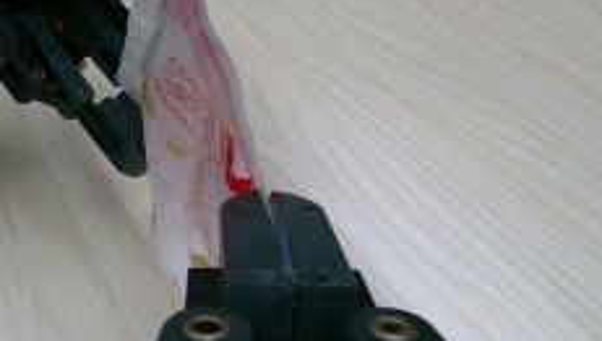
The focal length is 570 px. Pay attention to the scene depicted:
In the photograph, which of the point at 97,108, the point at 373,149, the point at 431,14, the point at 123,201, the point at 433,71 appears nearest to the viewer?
the point at 97,108

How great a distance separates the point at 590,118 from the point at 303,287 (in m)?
0.335

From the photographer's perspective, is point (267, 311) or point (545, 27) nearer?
point (267, 311)

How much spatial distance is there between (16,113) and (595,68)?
15.18 inches

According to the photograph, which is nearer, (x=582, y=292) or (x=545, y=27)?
(x=582, y=292)

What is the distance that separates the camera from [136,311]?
0.286 m

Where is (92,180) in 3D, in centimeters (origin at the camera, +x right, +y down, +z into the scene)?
(-13.1, 0.6, 34.1)

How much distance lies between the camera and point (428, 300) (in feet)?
0.955

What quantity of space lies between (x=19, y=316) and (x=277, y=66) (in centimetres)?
23.4

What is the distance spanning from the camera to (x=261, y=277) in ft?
0.272

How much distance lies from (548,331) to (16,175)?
0.314 metres

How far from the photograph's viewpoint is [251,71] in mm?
398

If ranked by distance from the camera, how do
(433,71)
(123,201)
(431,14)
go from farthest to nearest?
(431,14) → (433,71) → (123,201)

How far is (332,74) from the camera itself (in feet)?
1.296

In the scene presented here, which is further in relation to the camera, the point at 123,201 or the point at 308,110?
the point at 308,110

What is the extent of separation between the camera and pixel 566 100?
376 mm

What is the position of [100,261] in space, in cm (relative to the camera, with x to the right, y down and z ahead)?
(-11.3, 5.1, 30.5)

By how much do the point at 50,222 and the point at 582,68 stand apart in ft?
1.139

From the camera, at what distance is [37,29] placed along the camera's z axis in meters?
0.243

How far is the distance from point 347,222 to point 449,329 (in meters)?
0.077

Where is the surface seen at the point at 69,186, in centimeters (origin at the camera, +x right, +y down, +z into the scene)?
(-14.6, 0.9, 33.9)

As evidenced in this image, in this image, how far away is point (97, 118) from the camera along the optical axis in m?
0.258

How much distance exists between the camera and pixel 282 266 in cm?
8.7
